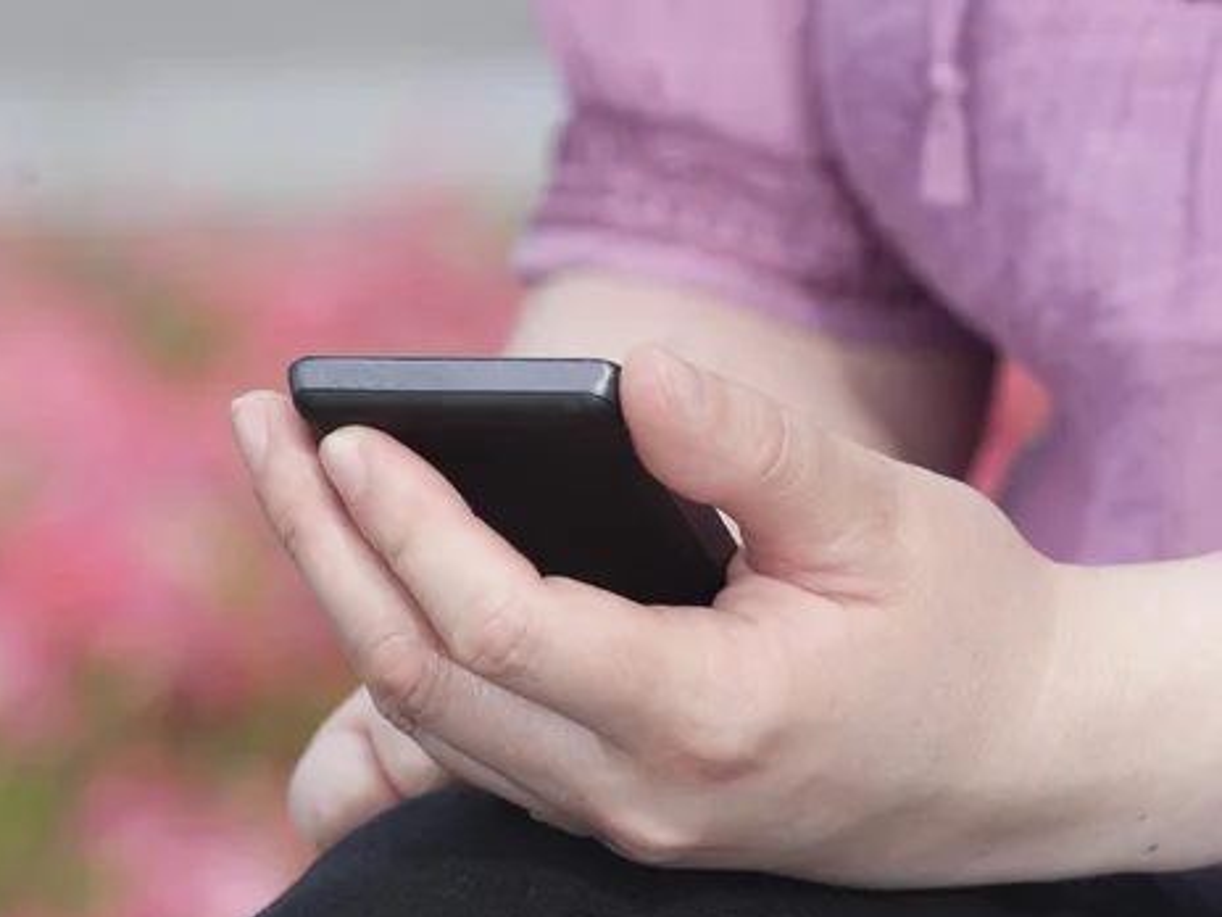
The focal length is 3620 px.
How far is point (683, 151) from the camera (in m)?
1.010
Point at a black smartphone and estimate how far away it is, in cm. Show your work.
Location: (533, 462)
Edges: (312, 357), (722, 567)
Size in the image = sqrt((722 - 312)^2 + (567 - 357)^2) = 461 px
True size: about 9.0 cm
Depth = focal length * true size / size in the image = 3620 * 9.0 / 461 = 70.7 cm
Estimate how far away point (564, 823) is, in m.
0.758
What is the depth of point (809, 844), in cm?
74.0
